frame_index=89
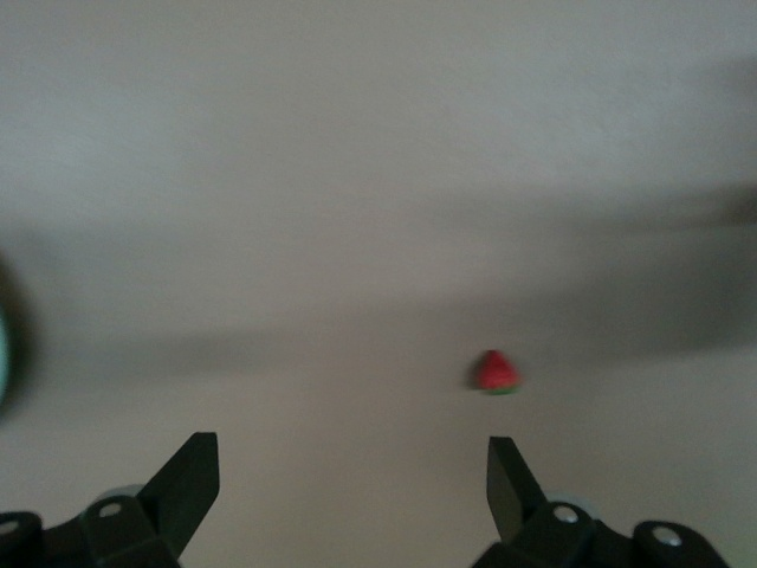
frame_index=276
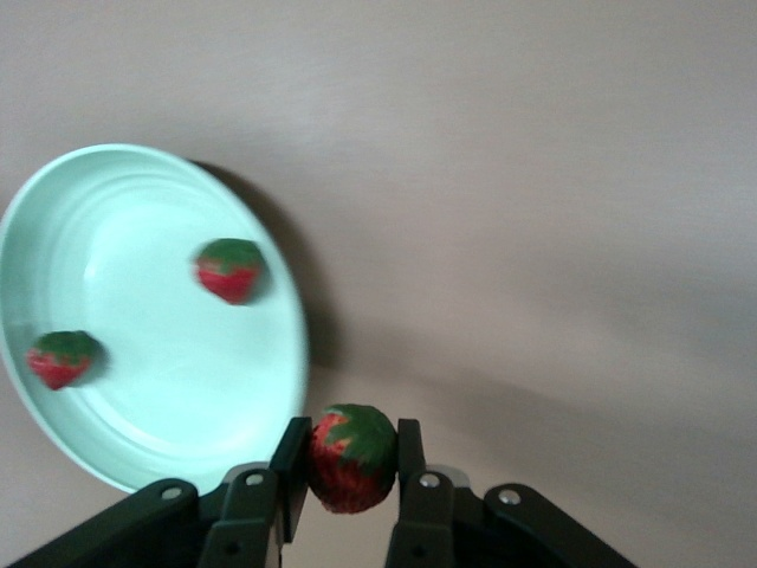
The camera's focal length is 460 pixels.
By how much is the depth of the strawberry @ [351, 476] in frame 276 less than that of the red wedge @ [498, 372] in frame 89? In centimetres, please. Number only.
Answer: 25.4
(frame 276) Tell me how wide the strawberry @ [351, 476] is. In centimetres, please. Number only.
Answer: 2.7
